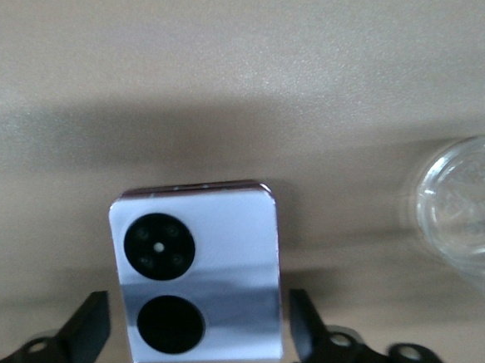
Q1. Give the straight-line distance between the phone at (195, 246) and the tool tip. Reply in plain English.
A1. Straight-line range from the fingertips to the phone at (195, 246): 4cm.

